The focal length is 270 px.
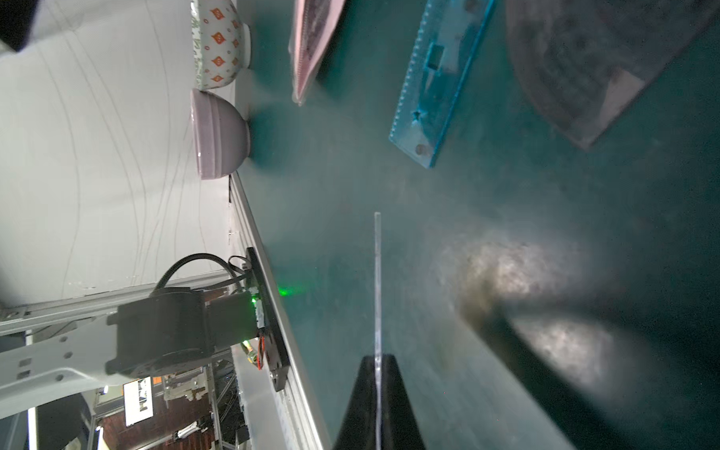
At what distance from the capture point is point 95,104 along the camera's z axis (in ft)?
1.340

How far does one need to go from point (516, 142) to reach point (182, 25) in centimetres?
50.3

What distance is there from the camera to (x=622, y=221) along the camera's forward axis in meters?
0.066

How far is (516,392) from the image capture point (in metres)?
0.093

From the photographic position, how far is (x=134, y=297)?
630 millimetres

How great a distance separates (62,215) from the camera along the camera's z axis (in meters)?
0.475

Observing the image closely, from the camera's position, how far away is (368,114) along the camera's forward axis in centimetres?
14.9

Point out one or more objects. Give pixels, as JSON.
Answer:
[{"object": "clear set square", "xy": [378, 284]}]

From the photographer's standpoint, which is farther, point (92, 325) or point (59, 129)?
point (59, 129)

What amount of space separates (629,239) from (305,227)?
0.217 m

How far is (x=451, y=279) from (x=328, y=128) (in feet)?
0.426

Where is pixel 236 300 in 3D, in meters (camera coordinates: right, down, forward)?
(-0.160, 0.091, 0.356)

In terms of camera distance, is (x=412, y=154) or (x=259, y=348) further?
(x=259, y=348)

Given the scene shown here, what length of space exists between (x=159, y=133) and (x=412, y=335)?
53.3cm

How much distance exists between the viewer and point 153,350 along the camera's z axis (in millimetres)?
282

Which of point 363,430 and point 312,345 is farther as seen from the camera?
point 312,345

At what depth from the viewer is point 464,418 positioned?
113mm

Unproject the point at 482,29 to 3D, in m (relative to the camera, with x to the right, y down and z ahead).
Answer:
(0.043, -0.064, 0.092)
